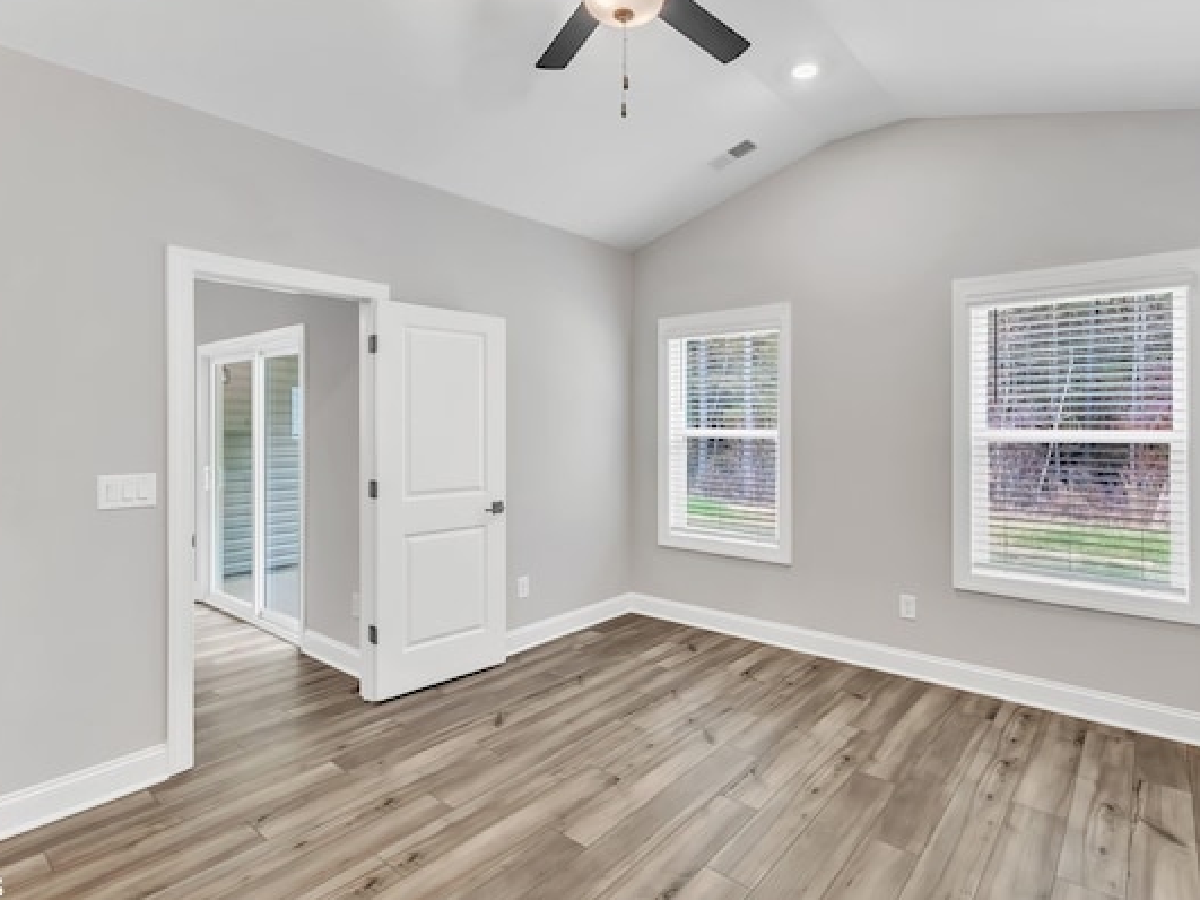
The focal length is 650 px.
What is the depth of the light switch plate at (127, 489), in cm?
262.3
